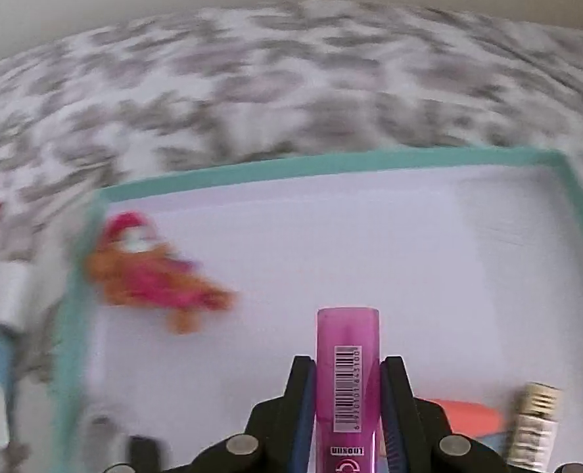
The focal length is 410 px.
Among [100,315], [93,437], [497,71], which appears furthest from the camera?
[497,71]

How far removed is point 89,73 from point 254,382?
0.358 metres

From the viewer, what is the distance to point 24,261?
24.7cm

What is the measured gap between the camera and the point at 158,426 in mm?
179

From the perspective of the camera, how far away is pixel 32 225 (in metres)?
0.263

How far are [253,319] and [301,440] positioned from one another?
12.0 cm

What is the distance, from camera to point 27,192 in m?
0.283

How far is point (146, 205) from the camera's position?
0.238 m

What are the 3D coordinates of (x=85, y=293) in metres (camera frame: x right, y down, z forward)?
(-0.117, 0.030, 0.205)

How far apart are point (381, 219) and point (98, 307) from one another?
17.1cm

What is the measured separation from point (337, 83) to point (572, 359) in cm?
24.9

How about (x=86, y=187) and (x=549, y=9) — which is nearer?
(x=86, y=187)

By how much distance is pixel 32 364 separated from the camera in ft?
0.678

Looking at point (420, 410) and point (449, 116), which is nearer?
point (420, 410)

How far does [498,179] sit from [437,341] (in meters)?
0.112

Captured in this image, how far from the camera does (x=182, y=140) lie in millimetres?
277

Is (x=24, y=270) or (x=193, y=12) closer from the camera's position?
(x=24, y=270)

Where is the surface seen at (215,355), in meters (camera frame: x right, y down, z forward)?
(-0.039, 0.059, 0.195)

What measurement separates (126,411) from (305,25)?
34.6cm

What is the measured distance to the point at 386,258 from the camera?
21.0cm

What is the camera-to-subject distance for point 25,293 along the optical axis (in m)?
0.217

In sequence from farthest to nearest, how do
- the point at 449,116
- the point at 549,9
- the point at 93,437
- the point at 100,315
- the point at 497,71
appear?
the point at 549,9
the point at 497,71
the point at 449,116
the point at 100,315
the point at 93,437

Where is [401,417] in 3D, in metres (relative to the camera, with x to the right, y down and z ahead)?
(0.025, 0.041, 0.084)
